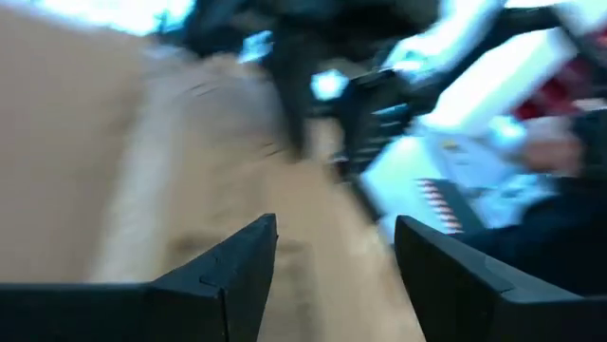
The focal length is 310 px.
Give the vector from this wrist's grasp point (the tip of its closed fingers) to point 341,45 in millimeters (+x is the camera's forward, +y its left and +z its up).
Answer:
(121, -17, 116)

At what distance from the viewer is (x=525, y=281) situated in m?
0.06

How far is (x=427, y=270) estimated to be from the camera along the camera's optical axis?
0.08 meters

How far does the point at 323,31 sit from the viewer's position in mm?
212

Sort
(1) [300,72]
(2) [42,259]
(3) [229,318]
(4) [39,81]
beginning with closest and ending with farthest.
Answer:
(3) [229,318], (1) [300,72], (2) [42,259], (4) [39,81]

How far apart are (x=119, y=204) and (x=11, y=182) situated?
0.375ft

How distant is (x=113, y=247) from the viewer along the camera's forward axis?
0.36m

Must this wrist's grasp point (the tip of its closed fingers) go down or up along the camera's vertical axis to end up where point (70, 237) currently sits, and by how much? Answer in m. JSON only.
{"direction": "down", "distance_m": 0.054}

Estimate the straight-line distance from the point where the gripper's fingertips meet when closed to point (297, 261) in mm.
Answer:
384

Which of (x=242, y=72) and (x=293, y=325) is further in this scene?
(x=242, y=72)

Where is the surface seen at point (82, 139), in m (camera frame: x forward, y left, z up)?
(0.443, 0.327, 0.050)

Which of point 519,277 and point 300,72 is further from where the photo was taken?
point 300,72

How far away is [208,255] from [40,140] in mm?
486

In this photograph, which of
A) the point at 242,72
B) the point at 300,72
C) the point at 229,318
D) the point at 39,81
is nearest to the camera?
the point at 229,318

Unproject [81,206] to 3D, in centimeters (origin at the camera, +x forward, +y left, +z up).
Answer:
(37.7, 27.9, -4.1)

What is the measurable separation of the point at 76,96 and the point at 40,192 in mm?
195

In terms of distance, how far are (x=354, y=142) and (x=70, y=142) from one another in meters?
0.41

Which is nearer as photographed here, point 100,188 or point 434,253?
point 434,253

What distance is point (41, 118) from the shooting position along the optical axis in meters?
0.43

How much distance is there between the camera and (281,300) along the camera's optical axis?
0.42 meters

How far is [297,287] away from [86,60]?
535 millimetres

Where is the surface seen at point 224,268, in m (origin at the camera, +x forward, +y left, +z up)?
(0.065, 0.017, -0.020)

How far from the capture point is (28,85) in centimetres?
46.0

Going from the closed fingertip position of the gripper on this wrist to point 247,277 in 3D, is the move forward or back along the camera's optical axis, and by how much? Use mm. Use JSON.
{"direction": "back", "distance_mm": 37}

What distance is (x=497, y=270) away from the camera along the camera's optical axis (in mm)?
66

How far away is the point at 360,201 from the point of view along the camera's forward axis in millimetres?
636

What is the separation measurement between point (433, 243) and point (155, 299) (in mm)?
66
